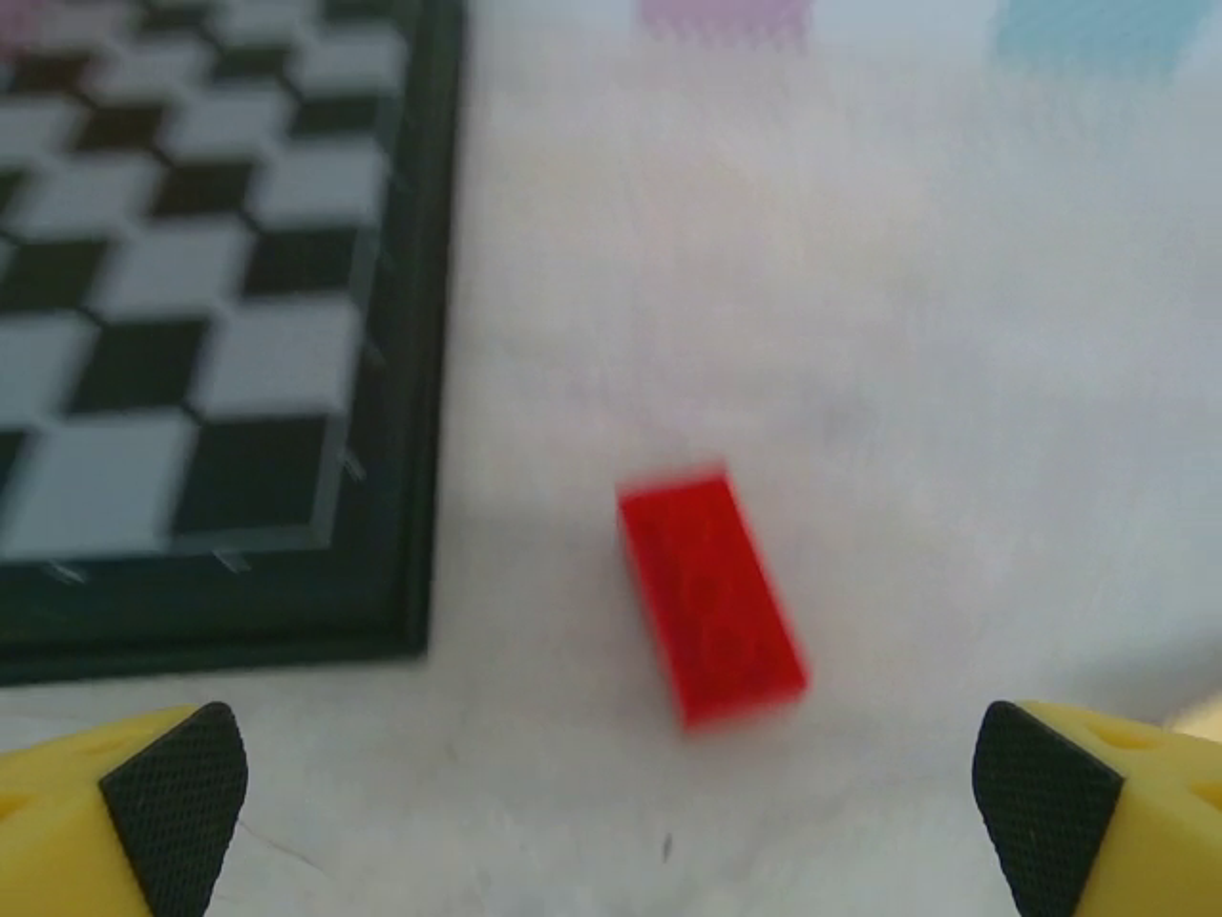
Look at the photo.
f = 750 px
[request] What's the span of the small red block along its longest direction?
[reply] approx. 6.4 centimeters
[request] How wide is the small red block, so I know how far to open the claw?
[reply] approx. 3.3 centimeters
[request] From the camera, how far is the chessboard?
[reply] approx. 22.0 centimeters
